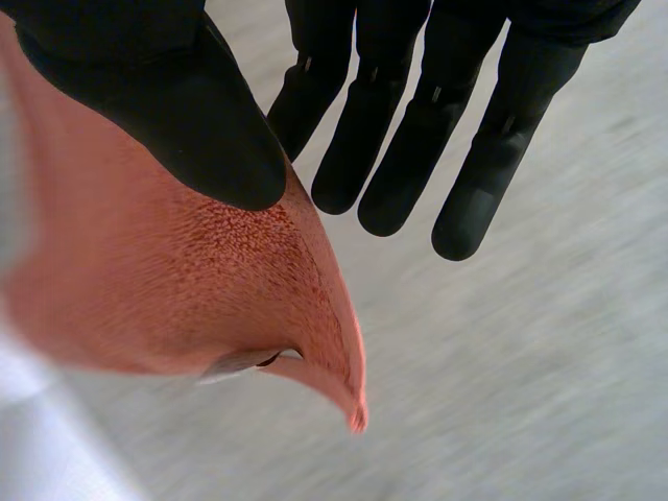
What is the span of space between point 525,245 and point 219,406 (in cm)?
47.3

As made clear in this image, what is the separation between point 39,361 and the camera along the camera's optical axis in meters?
0.518

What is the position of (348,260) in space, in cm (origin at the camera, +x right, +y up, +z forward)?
(2.4, -1.8, 55.5)

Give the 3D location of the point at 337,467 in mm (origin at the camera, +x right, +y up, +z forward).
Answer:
(10, -299, 556)

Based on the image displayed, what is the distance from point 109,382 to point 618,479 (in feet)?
2.382

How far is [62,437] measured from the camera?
19.14 inches

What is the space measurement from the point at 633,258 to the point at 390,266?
35.8 cm

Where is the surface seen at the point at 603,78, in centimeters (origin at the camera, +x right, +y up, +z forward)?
(39.2, 24.1, 58.3)

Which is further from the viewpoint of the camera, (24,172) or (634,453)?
(634,453)

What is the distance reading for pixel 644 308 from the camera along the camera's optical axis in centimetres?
59.2

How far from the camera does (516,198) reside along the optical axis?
1.884 feet

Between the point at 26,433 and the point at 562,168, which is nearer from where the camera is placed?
the point at 26,433

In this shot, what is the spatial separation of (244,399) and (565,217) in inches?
20.11

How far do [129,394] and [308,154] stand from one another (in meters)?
0.390

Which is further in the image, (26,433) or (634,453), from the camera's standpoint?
(634,453)

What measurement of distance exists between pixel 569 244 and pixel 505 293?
11.7cm

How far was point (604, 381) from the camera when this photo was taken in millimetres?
588

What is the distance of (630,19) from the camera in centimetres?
58.3

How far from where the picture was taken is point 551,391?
1.908 ft

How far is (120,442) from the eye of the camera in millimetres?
530

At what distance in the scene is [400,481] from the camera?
56.4 centimetres
